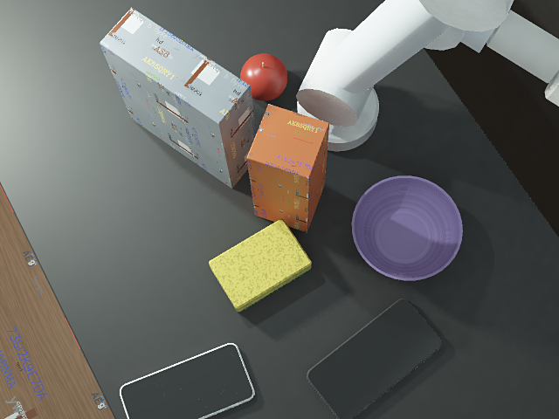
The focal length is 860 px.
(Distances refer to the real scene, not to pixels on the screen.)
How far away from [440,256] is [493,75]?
24.28 inches

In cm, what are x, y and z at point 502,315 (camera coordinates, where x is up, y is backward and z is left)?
(-13.2, -106.7, -27.8)

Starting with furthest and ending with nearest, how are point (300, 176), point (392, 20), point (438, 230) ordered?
point (438, 230) > point (300, 176) > point (392, 20)

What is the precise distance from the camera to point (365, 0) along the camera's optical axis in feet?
4.01

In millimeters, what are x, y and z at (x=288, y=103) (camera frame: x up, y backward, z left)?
(145, -1170, -13)

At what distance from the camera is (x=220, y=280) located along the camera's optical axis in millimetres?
1061

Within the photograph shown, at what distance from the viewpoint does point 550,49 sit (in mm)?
867

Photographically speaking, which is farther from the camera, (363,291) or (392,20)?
(363,291)

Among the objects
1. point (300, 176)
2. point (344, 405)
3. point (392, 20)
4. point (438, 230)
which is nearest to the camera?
point (392, 20)

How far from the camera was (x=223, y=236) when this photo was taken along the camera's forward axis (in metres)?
1.11

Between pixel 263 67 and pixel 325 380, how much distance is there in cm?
41.0

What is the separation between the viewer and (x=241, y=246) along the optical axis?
1.07 m

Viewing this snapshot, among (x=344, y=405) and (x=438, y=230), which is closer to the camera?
(x=344, y=405)

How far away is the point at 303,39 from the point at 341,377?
0.47m

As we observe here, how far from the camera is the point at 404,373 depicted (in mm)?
1038

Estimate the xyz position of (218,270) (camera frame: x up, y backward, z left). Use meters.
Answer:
(-0.076, -1.065, 0.076)

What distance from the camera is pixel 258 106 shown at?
1169 millimetres

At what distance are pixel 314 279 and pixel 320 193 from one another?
4.52 inches

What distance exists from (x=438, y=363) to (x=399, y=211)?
20.0cm

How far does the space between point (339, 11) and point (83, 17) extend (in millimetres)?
365

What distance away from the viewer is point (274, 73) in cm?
112.4

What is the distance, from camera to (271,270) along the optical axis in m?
1.06

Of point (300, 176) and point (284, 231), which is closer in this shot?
point (300, 176)
